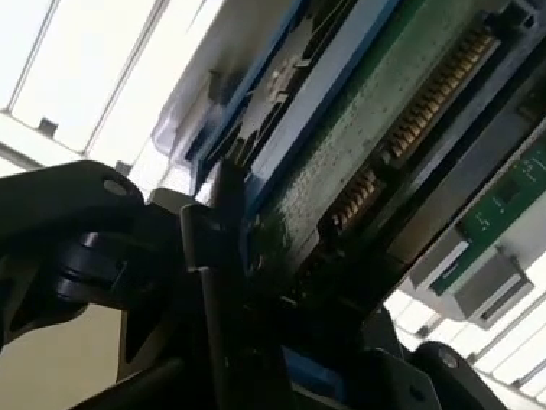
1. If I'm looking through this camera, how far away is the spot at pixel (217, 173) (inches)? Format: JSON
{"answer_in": 5.9}
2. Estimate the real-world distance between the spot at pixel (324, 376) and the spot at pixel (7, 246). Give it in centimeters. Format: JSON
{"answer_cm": 6.0}
